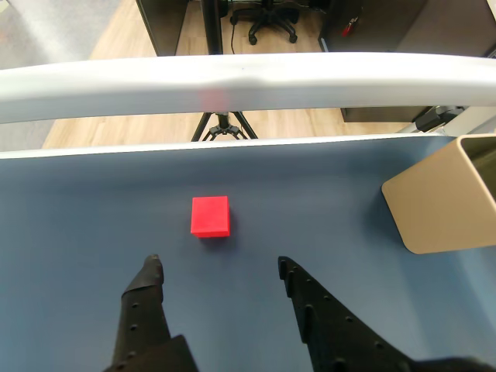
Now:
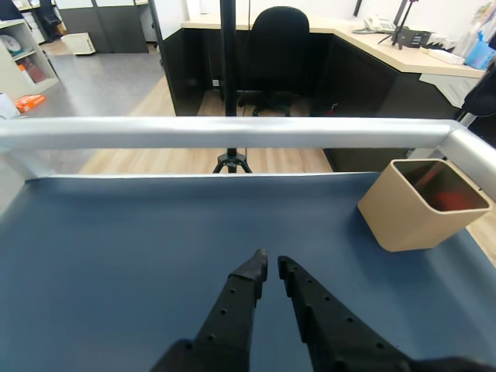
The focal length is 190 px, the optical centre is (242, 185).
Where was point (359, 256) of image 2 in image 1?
[377, 258]
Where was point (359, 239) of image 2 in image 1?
[380, 236]
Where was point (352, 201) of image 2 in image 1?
[375, 181]
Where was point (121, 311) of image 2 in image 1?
[88, 335]
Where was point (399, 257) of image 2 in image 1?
[426, 257]
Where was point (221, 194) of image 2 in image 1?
[200, 176]
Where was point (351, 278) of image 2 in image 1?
[364, 287]
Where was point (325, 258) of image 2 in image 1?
[334, 262]
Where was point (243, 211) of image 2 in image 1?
[231, 201]
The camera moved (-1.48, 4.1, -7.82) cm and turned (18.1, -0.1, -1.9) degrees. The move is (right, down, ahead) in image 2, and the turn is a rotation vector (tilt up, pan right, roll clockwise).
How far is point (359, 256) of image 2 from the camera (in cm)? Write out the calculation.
Same point in image 1: (377, 258)
Lens distortion: small
Without the rotation = (377, 258) rotated by (-18.1, 0.1, 1.9) degrees = (402, 346)
Disparity in y = 346 - 256 = 90 px
Pixels from centre = 346 - 185 = 161 px
Depth = (focal length × move down - pixels from centre × move ahead) / disparity = (190 × 4.1 - 161 × (-7.82)) / 90 = (779 - (-1259.02)) / 90 = 2038.02 / 90 = 22.6 cm
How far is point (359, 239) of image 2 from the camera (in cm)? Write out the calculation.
Same point in image 1: (380, 236)
Lens distortion: small
Without the rotation = (380, 236) rotated by (-18.1, 0.1, 1.9) degrees = (399, 315)
Disparity in y = 315 - 239 = 76 px
Pixels from centre = 315 - 185 = 130 px
Depth = (focal length × move down - pixels from centre × move ahead) / disparity = (190 × 4.1 - 130 × (-7.82)) / 76 = (779 - (-1016.6)) / 76 = 1795.6 / 76 = 23.6 cm
